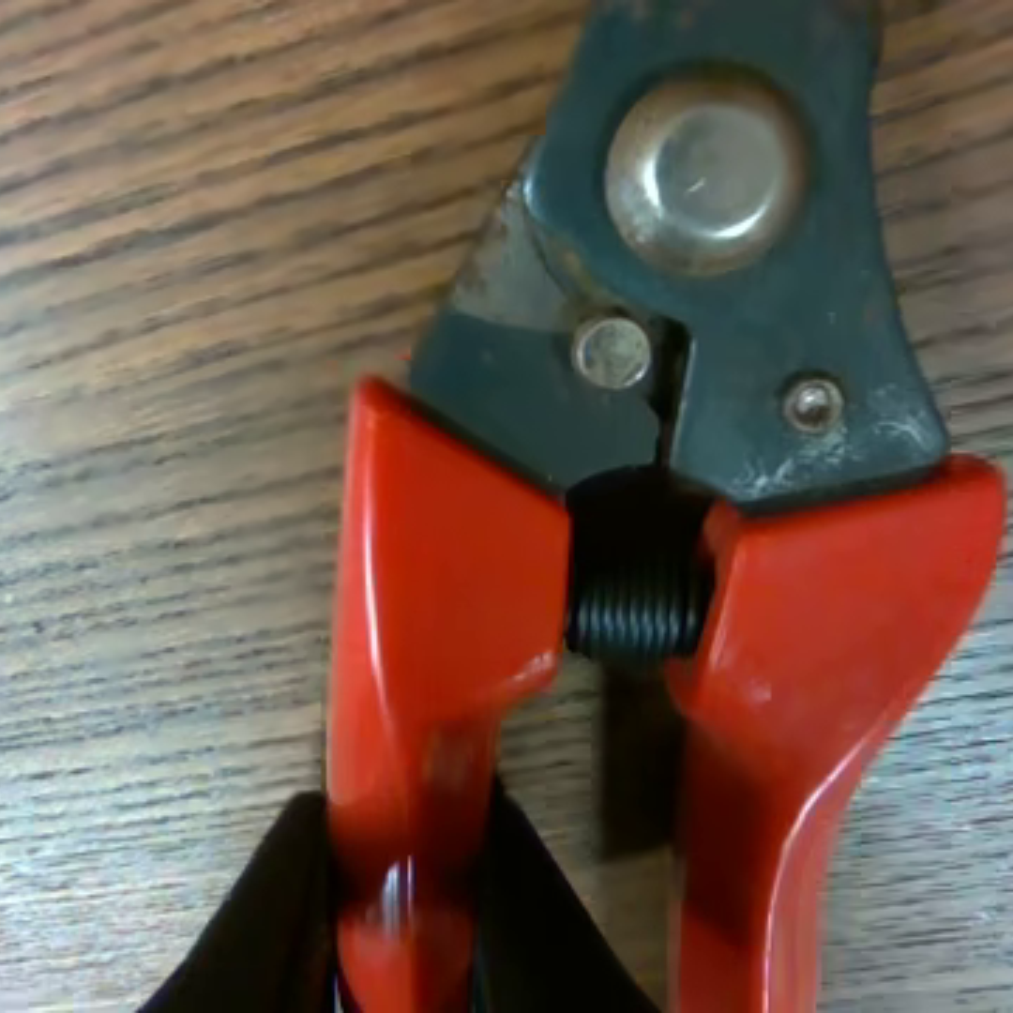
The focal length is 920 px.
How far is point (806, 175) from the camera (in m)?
0.07
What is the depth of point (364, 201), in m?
0.08
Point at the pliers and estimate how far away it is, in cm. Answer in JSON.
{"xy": [665, 493], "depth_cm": 7.8}
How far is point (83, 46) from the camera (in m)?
0.08
